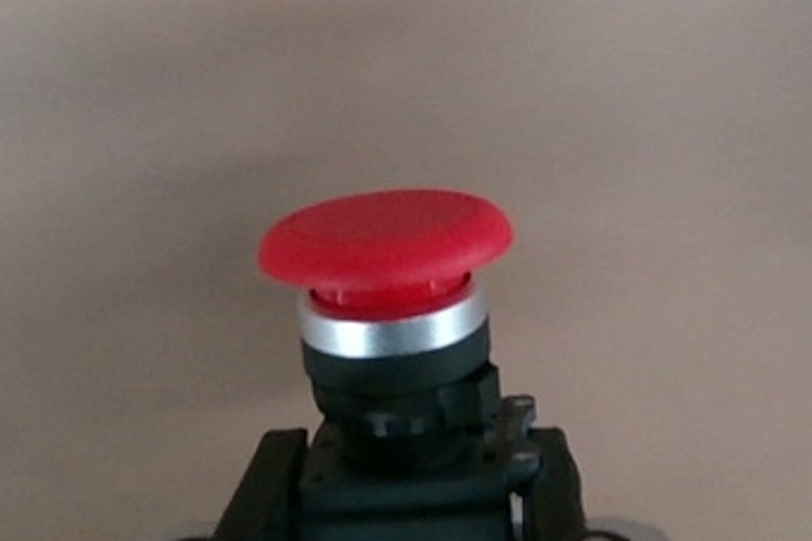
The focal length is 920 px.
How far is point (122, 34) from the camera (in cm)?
28.9
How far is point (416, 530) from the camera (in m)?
0.136
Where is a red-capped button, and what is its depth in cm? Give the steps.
Position in the image: (381, 257)
Edge pixels: (259, 255), (499, 255)
Size in pixels = 499 - 259 = 240 px
Actual size ~ 3.6 cm
Depth = focal length * actual size / size in pixels = 920 * 3.6 / 240 = 13.8 cm
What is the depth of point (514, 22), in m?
0.288
